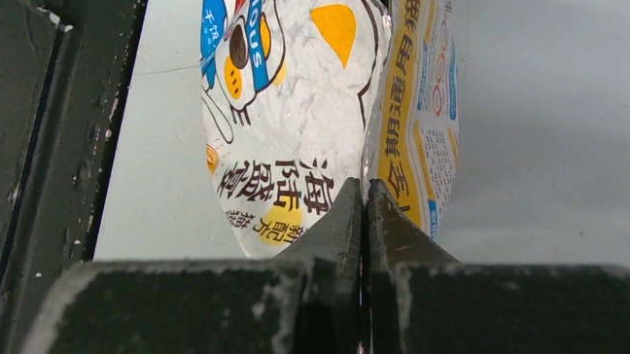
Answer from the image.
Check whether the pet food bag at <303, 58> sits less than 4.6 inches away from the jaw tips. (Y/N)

Y

